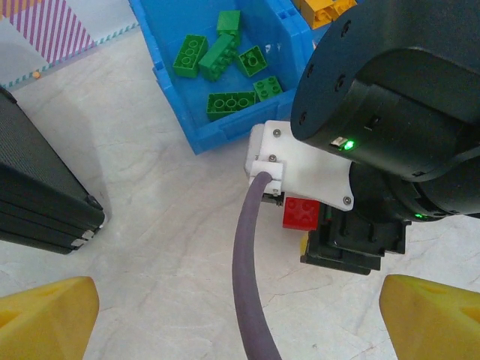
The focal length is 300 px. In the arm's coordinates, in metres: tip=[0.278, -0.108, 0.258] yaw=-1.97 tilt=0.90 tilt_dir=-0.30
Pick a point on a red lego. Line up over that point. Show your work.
Red lego: at (301, 213)
Going straight down, the gripper lands at: (266, 310)
Error right in the image: about 0.045 m
Error up in the image: about 0.097 m
Image right, in the arm's axes = (cos(yaw), sin(yaw)) = (cos(-1.97), sin(-1.97)) = (-0.389, -0.921)
Image up, in the arm's axes = (-sin(yaw), cos(yaw)) = (0.921, -0.389)
Move = error right * image right + error up * image up = 0.045 * (-0.389, -0.921) + 0.097 * (0.921, -0.389) = (0.072, -0.079) m
Target = tip + move = (0.278, -0.108) + (0.072, -0.079) = (0.350, -0.187) m
Length of the move = sqrt(0.072^2 + (-0.079)^2) = 0.107 m
Lined up before the move (within 0.02 m)? 0.107 >= 0.02, so no
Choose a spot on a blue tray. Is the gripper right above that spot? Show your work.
Blue tray: at (274, 26)
Going straight down, the gripper lands at: (266, 310)
Error right in the image: about 0.028 m
Error up in the image: about 0.292 m
Image right, in the arm's axes = (cos(yaw), sin(yaw)) = (cos(-1.97), sin(-1.97)) = (-0.389, -0.921)
Image up, in the arm's axes = (-sin(yaw), cos(yaw)) = (0.921, -0.389)
Move = error right * image right + error up * image up = 0.028 * (-0.389, -0.921) + 0.292 * (0.921, -0.389) = (0.258, -0.139) m
Target = tip + move = (0.278, -0.108) + (0.258, -0.139) = (0.536, -0.247) m
Length of the move = sqrt(0.258^2 + (-0.139)^2) = 0.293 m
Lined up (within 0.02 m)? 0.293 >= 0.02, so no
